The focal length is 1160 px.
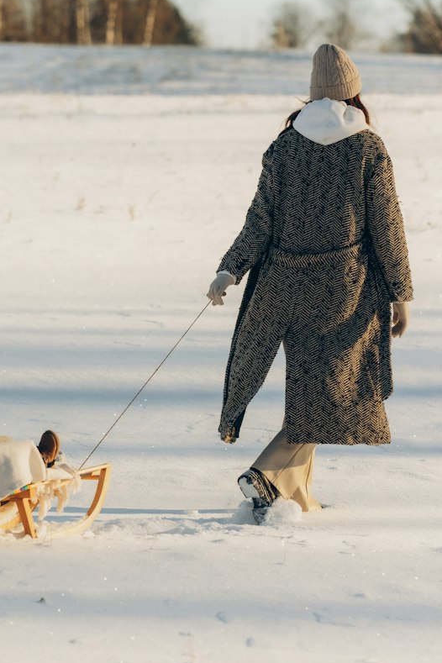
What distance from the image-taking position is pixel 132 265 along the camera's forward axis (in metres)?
8.92

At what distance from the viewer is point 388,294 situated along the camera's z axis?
419 cm

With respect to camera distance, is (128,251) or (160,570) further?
(128,251)

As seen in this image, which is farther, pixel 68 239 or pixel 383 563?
pixel 68 239

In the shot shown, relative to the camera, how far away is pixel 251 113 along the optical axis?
1644 cm

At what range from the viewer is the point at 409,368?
22.7ft

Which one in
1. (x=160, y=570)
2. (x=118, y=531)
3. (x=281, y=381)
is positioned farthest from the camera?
(x=281, y=381)

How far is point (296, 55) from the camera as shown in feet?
84.1

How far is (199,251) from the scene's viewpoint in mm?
9506

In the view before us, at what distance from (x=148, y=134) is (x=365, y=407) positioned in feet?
35.0

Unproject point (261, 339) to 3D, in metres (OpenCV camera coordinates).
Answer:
(0.15, 0.03, 4.25)

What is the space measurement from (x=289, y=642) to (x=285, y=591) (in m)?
0.31

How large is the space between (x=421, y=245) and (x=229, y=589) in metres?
6.96

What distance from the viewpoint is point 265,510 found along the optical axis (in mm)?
4184

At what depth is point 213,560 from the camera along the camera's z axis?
11.3 feet

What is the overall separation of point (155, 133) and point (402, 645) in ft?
39.7

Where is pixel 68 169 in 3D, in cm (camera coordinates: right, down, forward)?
(-164, -174, 1233)

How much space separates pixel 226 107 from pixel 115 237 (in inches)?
301

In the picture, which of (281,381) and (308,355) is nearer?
(308,355)

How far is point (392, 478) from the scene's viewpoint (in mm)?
5197

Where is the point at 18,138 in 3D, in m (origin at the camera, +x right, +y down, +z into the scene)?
(-2.45, -2.34, 13.84)

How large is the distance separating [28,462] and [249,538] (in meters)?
0.77

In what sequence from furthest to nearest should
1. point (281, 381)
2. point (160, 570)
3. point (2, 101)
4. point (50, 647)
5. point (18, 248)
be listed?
point (2, 101) > point (18, 248) > point (281, 381) > point (160, 570) > point (50, 647)
